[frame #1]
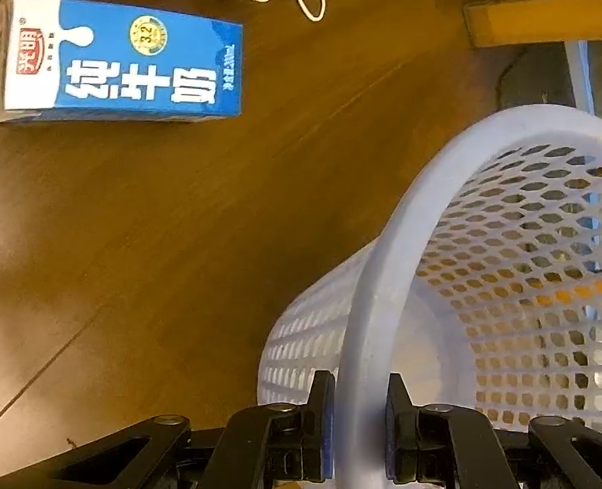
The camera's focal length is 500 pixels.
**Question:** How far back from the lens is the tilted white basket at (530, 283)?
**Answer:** 24.9 cm

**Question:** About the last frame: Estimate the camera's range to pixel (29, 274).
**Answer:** 21.9 cm

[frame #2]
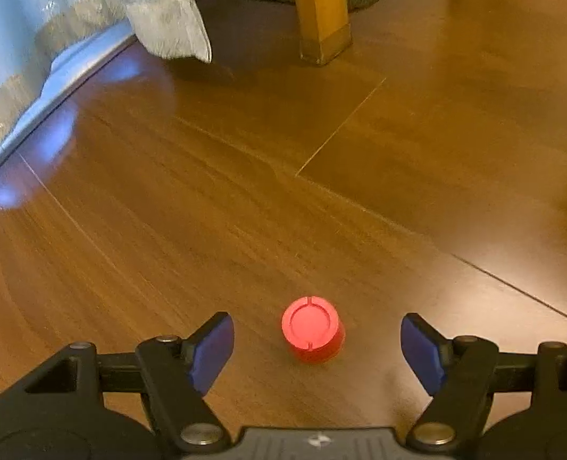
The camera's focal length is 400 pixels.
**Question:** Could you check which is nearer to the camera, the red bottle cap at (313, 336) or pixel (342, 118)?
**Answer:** The red bottle cap at (313, 336)

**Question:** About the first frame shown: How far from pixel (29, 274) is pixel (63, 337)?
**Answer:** 3.6 cm

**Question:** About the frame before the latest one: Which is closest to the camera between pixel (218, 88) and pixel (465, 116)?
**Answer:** Pixel (218, 88)

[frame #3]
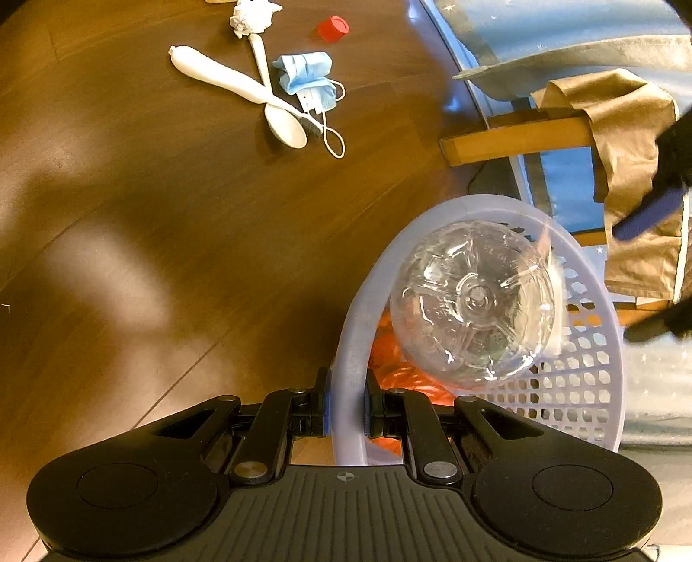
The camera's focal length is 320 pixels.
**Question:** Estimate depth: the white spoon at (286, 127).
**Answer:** 27.5 cm

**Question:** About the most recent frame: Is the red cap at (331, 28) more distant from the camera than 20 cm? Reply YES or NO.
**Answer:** YES

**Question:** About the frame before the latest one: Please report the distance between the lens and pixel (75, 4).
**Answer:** 42.6 cm

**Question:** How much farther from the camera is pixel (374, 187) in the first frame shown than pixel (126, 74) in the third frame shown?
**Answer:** 23.7 cm

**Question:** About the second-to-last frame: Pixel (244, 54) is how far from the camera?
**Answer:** 43.6 cm

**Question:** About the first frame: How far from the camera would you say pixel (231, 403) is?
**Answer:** 31.3 cm

